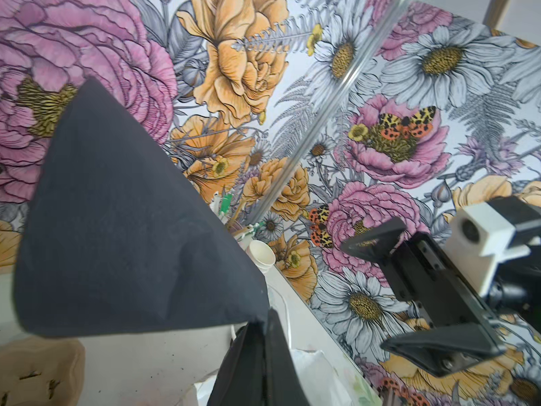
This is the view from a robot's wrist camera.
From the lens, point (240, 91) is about 54.7 centimetres away.
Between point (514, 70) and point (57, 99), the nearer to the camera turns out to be point (57, 99).
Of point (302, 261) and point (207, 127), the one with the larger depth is point (302, 261).
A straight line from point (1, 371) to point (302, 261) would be 80.3 centimetres long.
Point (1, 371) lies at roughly 28.9 centimetres from the camera.
